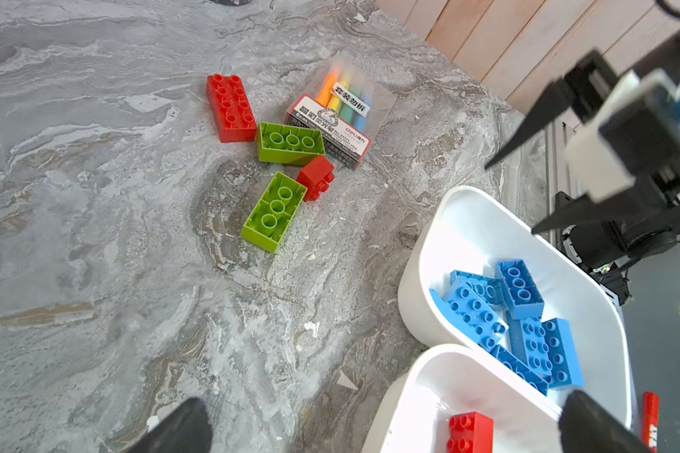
### left or right to line up w/ the green brick at column 278, row 204?
left

### What is the separation between the fingertips and the white tray at column 474, row 235?
34.5 centimeters

### What distance lies between the blue brick at column 567, row 375 and the tips of the gripper?
34.7 centimeters

